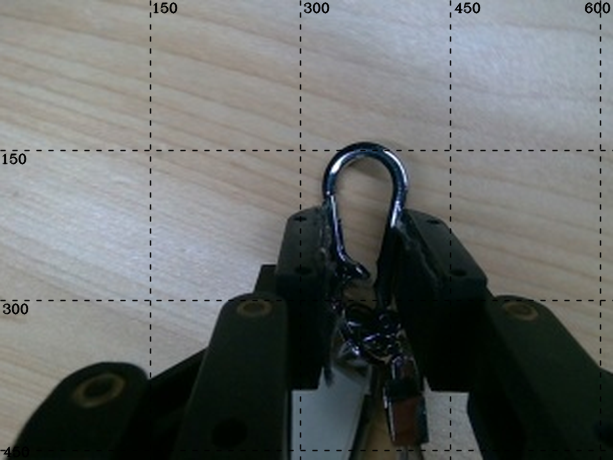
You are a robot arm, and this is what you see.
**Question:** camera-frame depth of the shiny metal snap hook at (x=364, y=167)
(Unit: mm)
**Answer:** Maybe 106 mm.

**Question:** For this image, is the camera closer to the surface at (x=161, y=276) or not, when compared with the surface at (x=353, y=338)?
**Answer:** Nope.

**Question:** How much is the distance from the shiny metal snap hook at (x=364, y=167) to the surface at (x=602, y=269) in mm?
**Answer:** Just about 69 mm.

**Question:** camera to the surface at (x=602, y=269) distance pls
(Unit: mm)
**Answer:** The camera is 105 mm from the surface at (x=602, y=269).

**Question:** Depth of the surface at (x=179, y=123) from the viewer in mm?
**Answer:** Approximately 108 mm.

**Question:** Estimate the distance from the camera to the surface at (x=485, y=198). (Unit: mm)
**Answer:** 105 mm from the camera.

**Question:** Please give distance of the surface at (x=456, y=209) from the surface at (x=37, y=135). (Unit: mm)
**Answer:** About 110 mm apart.

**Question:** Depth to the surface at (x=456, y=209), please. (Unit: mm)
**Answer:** 106 mm from the camera.

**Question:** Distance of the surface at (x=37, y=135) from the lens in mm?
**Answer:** Close to 111 mm.

